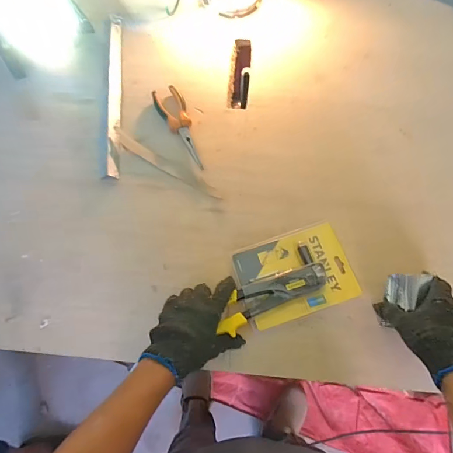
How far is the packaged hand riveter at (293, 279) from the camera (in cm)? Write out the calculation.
Edge pixels: (217, 331), (357, 281)
True size across the line of sight: about 24.3 cm
Size in the image = sqrt((357 - 217)^2 + (331 - 281)^2) = 149 px
Focal length: about 350 px
Depth = focal length * true size / size in the image = 350 * 24.3 / 149 = 57.1 cm
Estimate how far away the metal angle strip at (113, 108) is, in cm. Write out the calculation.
Edge pixels: (116, 21), (112, 177)
True size across the line of sight: about 31.4 cm
Size in the image = sqrt((116 - 112)^2 + (177 - 21)^2) = 156 px
Depth = focal length * true size / size in the image = 350 * 31.4 / 156 = 70.4 cm
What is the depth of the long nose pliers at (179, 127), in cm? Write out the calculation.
Edge pixels: (151, 95), (203, 166)
True size across the line of sight: about 16.8 cm
Size in the image = sqrt((203 - 151)^2 + (166 - 95)^2) = 88 px
Depth = focal length * true size / size in the image = 350 * 16.8 / 88 = 66.8 cm
